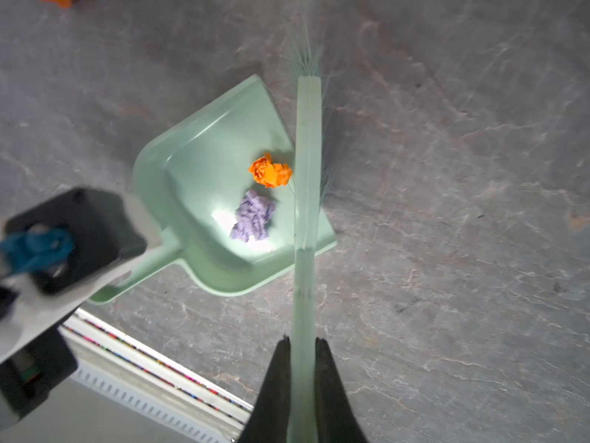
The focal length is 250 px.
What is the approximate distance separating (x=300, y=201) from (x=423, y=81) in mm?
149

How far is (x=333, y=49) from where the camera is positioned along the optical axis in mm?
175

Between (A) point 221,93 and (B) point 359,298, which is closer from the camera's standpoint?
(A) point 221,93

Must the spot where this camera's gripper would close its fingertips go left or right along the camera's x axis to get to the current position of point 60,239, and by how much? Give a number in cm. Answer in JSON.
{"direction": "left", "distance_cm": 8.7}

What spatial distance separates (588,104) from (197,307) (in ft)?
1.258

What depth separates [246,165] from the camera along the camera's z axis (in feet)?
0.706

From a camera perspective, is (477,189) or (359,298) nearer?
(477,189)

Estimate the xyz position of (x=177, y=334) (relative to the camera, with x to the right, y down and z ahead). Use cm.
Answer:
(-14.3, 12.8, 31.0)

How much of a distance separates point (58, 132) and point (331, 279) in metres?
0.282

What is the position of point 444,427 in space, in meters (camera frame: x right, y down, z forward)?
(0.195, 0.251, 0.327)

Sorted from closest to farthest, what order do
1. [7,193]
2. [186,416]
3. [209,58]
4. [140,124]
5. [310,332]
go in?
[310,332] → [209,58] → [140,124] → [7,193] → [186,416]

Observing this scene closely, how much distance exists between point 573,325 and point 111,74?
476mm

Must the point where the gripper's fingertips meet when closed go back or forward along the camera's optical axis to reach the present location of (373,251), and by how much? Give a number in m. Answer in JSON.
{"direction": "forward", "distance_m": 0.140}

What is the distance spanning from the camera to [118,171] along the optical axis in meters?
0.232

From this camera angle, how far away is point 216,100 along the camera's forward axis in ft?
0.637

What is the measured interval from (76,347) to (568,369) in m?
0.590

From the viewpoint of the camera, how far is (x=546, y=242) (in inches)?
8.43

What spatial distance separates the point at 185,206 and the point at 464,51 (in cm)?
25.0

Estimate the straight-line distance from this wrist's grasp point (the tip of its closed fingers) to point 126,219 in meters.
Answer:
0.091

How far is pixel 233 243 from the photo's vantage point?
0.813 ft

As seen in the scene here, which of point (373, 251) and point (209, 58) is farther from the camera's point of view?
point (373, 251)

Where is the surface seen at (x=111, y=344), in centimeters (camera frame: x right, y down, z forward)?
(-24.1, 15.1, 33.7)

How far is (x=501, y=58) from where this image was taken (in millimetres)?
166

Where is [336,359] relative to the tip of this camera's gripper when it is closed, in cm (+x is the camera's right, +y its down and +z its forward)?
(4.9, 10.4, 20.2)

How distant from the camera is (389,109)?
0.611 feet

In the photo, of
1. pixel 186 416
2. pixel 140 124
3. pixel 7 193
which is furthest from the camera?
pixel 186 416

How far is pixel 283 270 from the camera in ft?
0.812
